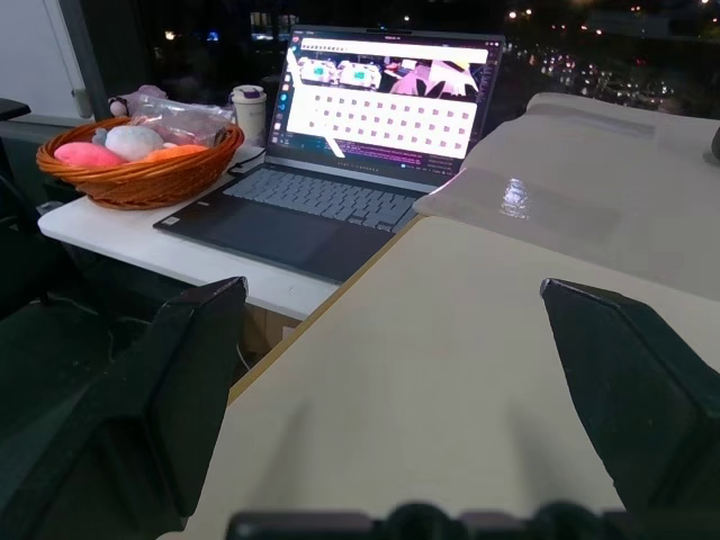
In this picture, how far from the camera is the surface at (x=384, y=199) in mm? Roughly is fine. Number only.
598
In this picture, how far from the camera is the surface at (x=594, y=377) in mm? Roughly is fine. Number only.
81
In this picture, how far from the camera is the surface at (x=239, y=231) in mm? Roughly is fine. Number only.
521
In this picture, how far from the camera is the surface at (x=429, y=142) in mm? Roughly is fine. Number only.
606
In this picture, how far from the camera is the surface at (x=289, y=426) in mm? Roughly is fine. Number only.
156
In this picture, how far from the camera is the surface at (x=416, y=507) in mm? Roughly is fine. Number only.
57
Give me the depth of the surface at (x=140, y=254). In mm, please. Roughly is fine. Number only.
491
